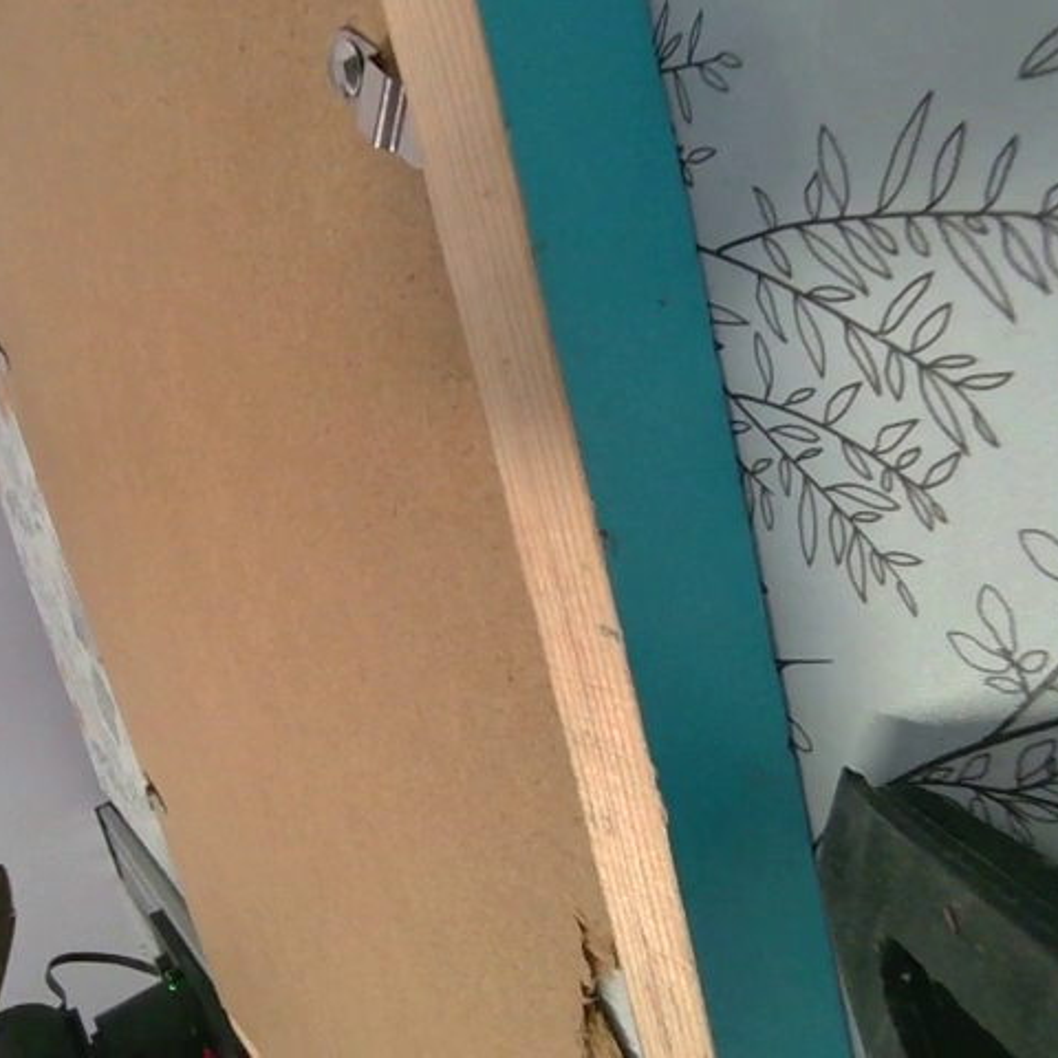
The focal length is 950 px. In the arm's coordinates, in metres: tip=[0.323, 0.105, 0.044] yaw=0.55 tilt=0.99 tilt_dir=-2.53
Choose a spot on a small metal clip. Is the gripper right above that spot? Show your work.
Small metal clip: at (366, 87)
Where the gripper would land: (578, 792)
Error right in the image ≈ -0.056 m
Error up in the image ≈ 0.069 m
Image right, in the arm's axes = (cos(yaw), sin(yaw)) = (cos(0.55), sin(0.55)) = (0.853, 0.523)
Image up, in the arm's axes = (-sin(yaw), cos(yaw)) = (-0.523, 0.853)
Move = error right * image right + error up * image up = -0.056 * (0.853, 0.523) + 0.069 * (-0.523, 0.853) = (-0.084, 0.030) m
New position = tip + move = (0.323, 0.105) + (-0.084, 0.030) = (0.239, 0.135) m
Distance to move = sqrt((-0.084)^2 + 0.030^2) = 0.089 m
Lined up (within 0.02 m)? 0.089 >= 0.02, so no
